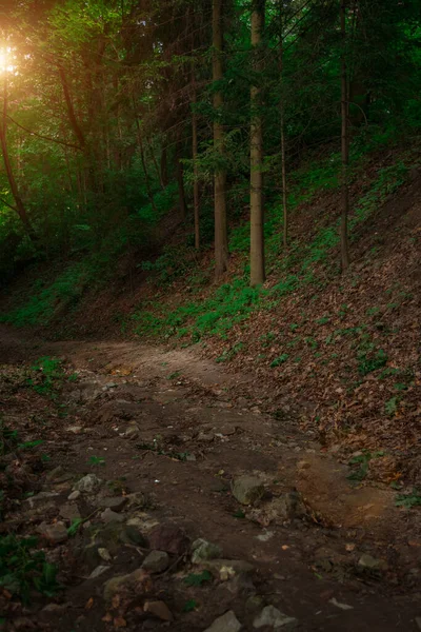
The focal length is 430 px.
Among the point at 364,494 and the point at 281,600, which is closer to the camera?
the point at 281,600

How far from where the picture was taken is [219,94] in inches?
571

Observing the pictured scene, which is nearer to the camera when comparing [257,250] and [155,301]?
[257,250]

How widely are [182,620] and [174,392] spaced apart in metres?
6.44

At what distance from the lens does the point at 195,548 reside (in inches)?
132

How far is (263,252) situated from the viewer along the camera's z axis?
13945 millimetres

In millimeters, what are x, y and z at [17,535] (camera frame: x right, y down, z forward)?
(-1525, 1732, 3428)

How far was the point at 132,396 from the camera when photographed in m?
8.55

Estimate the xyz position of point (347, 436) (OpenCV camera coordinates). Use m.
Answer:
(1.89, 1.66, 5.97)

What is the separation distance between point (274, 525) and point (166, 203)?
23145 mm

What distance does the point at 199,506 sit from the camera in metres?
4.13

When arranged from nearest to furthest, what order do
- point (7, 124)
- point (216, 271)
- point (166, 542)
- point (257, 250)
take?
point (166, 542) → point (257, 250) → point (216, 271) → point (7, 124)

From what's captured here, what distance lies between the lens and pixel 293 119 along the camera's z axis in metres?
15.1

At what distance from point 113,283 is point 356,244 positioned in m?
13.1

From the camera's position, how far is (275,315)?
37.3ft

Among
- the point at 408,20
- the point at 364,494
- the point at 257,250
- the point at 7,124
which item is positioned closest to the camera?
the point at 364,494

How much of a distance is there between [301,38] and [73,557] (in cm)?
1238

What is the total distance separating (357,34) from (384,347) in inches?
273

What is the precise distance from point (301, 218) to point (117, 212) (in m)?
8.15

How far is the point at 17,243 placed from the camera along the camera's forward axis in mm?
29109

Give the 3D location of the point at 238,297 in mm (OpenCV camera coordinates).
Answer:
(898, -593, 13984)

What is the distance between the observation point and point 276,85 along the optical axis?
11.2 m

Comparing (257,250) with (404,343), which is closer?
(404,343)
